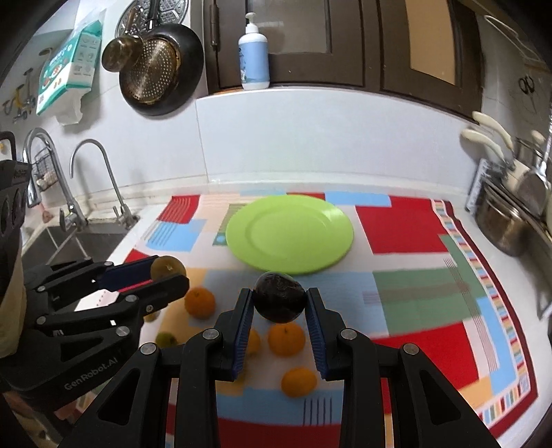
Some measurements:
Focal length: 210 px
Q: Depth relative to the camera, the yellow fruit at <299, 382> vs the green plate at <294, 234>: closer or farther?
A: closer
Q: The yellow fruit at <299, 382> stays put while the dark fruit at <278, 297> is moved to it. Is that move closer to the camera or farther from the camera?
A: farther
Q: Would a finger opening of 5cm be wide enough for the dark fruit at <278, 297>? Yes or no?
A: Yes
Q: Which way, up or down in the image, would the yellow fruit at <299, 382> have to slide to end up at the green plate at <294, 234>?
A: up
Q: Should the dark fruit at <278, 297> go down or up in the frame in order to reach the yellow fruit at <299, 382>?
A: down
